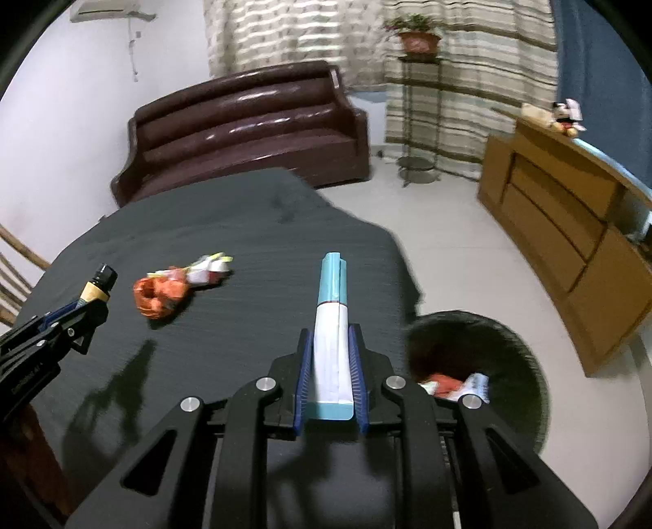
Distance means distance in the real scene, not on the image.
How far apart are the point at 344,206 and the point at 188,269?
1336 millimetres

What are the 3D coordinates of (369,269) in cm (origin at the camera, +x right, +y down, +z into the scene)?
(3.4, -0.4, 21.7)

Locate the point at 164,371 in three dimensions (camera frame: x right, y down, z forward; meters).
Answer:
(-0.131, 0.078, 0.155)

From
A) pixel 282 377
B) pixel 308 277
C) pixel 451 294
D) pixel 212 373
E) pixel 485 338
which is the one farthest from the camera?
pixel 451 294

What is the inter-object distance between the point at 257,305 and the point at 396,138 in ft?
6.77

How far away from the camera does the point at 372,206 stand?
56.69 inches

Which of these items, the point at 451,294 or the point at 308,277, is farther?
the point at 451,294

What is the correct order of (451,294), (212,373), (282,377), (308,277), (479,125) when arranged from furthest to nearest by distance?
(479,125) > (451,294) > (308,277) > (212,373) > (282,377)

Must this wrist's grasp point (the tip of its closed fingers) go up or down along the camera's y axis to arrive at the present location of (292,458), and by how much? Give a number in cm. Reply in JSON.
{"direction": "down", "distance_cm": 6.7}

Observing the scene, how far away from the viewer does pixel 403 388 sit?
7.2 cm

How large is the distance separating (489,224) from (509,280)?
0.45 m

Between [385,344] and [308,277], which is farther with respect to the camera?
[308,277]

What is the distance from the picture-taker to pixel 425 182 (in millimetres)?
1648

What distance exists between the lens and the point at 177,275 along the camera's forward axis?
7.83 inches

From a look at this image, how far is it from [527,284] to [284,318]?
116.1 cm

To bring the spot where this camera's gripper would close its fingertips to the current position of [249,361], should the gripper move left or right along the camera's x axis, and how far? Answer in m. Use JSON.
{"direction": "left", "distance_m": 0.058}

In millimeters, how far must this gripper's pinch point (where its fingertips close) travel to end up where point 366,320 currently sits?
56

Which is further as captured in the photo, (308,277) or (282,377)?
(308,277)

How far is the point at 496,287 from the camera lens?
0.90 m

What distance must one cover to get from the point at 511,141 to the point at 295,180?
1.17 meters

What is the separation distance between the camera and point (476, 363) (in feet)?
0.97

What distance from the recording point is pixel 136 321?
19.2cm

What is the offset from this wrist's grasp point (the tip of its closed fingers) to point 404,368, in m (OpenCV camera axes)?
(0.046, 0.024, 0.018)

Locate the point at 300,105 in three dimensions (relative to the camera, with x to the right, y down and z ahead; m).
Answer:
(-0.240, -1.348, 1.665)

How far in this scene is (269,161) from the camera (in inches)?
56.56

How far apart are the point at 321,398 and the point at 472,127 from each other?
6.493ft

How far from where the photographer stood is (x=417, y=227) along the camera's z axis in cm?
125.9
